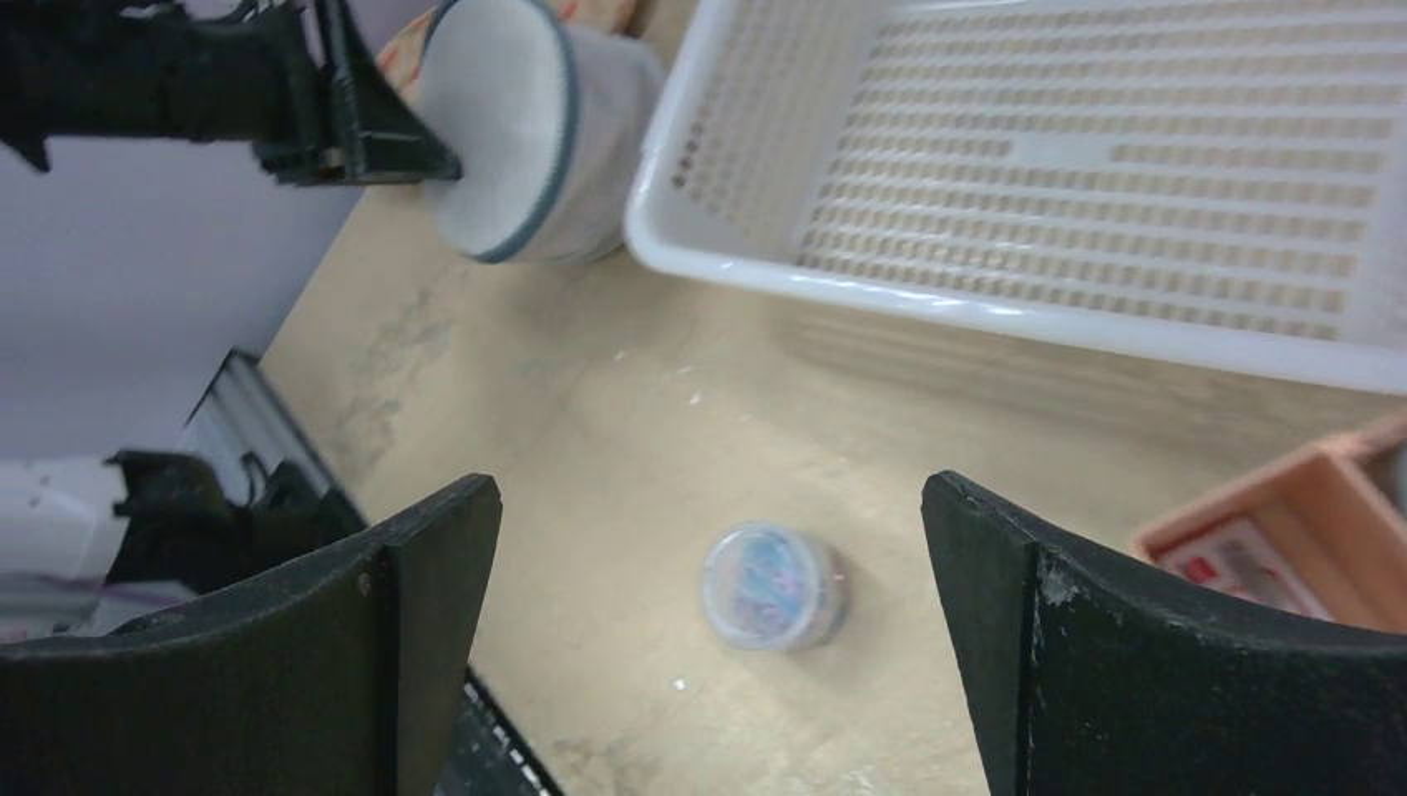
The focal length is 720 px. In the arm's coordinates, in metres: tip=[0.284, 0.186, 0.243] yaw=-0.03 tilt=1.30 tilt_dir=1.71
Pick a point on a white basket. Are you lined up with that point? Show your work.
White basket: at (1097, 174)
Spot straight below the gripper: (961, 589)
Error right in the image ~ 0.092 m
Error up in the image ~ 0.194 m
Image right, in the arm's axes = (cos(yaw), sin(yaw)) = (cos(-0.03), sin(-0.03)) = (1.000, -0.030)
Image up, in the arm's axes = (-sin(yaw), cos(yaw)) = (0.030, 1.000)
Move = error right * image right + error up * image up = 0.092 * (1.000, -0.030) + 0.194 * (0.030, 1.000) = (0.098, 0.191) m
New position = tip + move = (0.284, 0.186) + (0.098, 0.191) = (0.382, 0.377) m
Length of the move = sqrt(0.098**2 + 0.191**2) = 0.215 m
Lined up (within 0.02 m)? 0.215 >= 0.02, so no
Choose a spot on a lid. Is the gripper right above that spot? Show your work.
Lid: at (495, 103)
Spot straight below the gripper: (961, 589)
Error right in the image ~ -0.210 m
Error up in the image ~ 0.284 m
Image right, in the arm's axes = (cos(yaw), sin(yaw)) = (cos(-0.03), sin(-0.03)) = (1.000, -0.030)
Image up, in the arm's axes = (-sin(yaw), cos(yaw)) = (0.030, 1.000)
Move = error right * image right + error up * image up = -0.210 * (1.000, -0.030) + 0.284 * (0.030, 1.000) = (-0.201, 0.290) m
New position = tip + move = (0.284, 0.186) + (-0.201, 0.290) = (0.083, 0.476) m
Length of the move = sqrt((-0.201)**2 + 0.290**2) = 0.353 m
Lined up (within 0.02 m)? 0.353 >= 0.02, so no
